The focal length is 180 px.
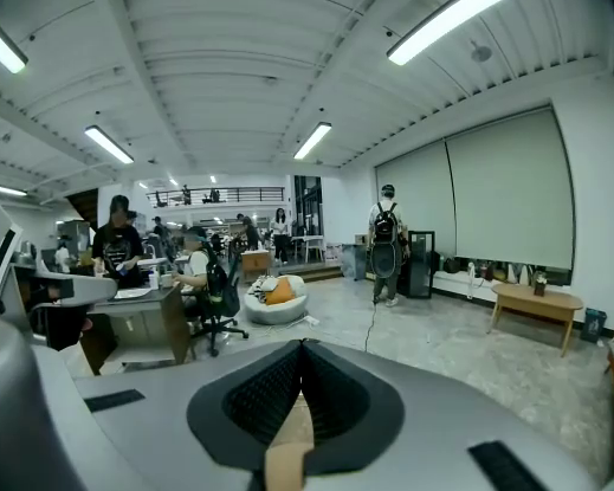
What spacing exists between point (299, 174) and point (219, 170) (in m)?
1.86

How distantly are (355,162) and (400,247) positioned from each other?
2661 mm

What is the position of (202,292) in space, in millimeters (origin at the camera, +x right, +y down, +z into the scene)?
(-935, 424, 1441)

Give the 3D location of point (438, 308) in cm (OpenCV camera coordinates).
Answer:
(176.0, 83.2, 200.9)

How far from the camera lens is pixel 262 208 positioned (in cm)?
494.2

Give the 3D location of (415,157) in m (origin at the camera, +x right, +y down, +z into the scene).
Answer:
(2.008, -1.620, 2.828)

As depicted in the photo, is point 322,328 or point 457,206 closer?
point 322,328

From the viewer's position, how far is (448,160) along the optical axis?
2284 millimetres

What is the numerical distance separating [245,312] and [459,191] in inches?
144.71

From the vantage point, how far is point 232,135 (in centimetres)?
255.2

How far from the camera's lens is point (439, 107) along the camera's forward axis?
1.90 m

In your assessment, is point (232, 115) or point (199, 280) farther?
point (232, 115)

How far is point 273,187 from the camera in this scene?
5235mm

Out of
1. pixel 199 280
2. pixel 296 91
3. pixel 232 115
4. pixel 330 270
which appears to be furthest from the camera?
pixel 330 270

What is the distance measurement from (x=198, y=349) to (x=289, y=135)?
326.2 centimetres

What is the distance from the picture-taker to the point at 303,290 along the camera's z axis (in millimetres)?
2269

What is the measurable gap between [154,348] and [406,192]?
165.96 inches

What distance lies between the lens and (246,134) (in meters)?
2.60

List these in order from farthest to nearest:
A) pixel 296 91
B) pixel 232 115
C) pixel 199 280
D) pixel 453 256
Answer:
pixel 453 256 > pixel 232 115 > pixel 296 91 > pixel 199 280

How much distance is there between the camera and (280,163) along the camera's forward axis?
392.1 cm

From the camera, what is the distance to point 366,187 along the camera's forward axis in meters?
3.81

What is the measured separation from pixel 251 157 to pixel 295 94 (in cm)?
193.6

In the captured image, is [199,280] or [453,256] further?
[453,256]
